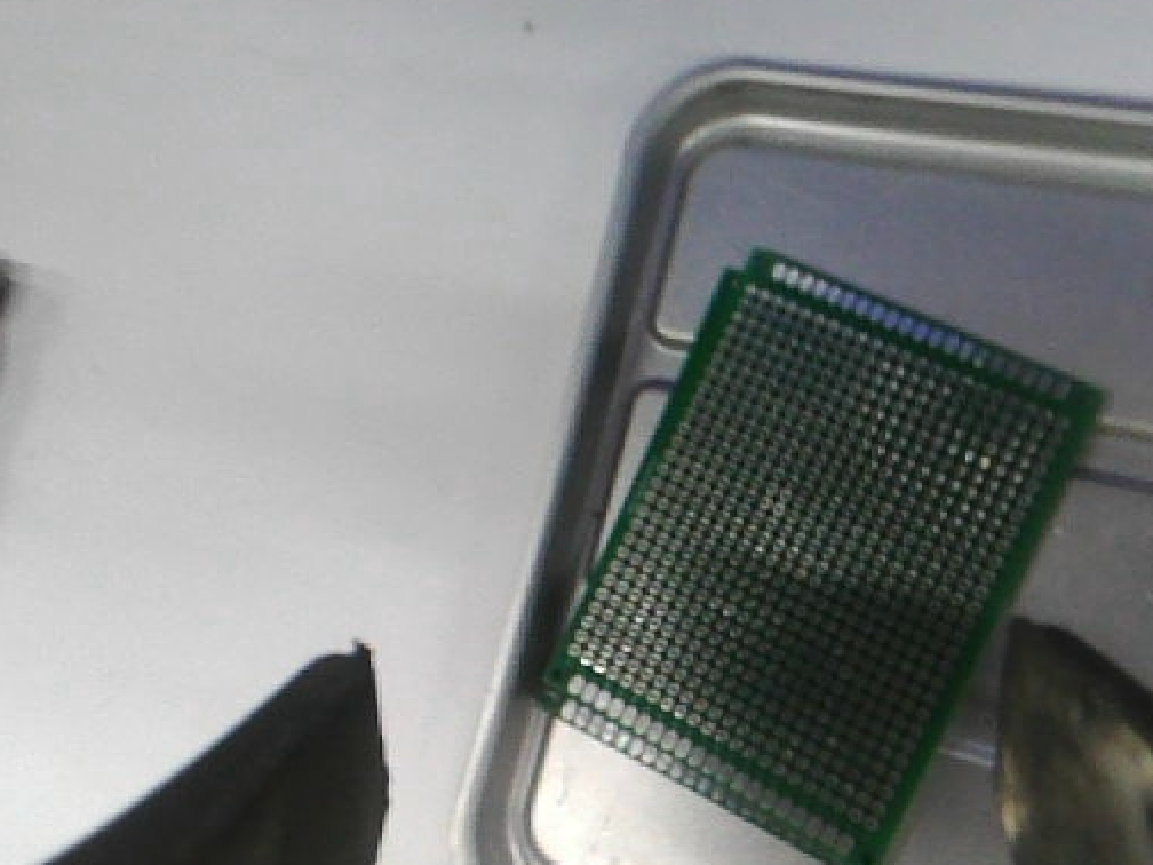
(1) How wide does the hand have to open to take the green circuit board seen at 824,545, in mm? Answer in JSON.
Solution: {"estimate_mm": 61}
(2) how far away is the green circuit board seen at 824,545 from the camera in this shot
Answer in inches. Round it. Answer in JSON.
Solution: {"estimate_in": 7}
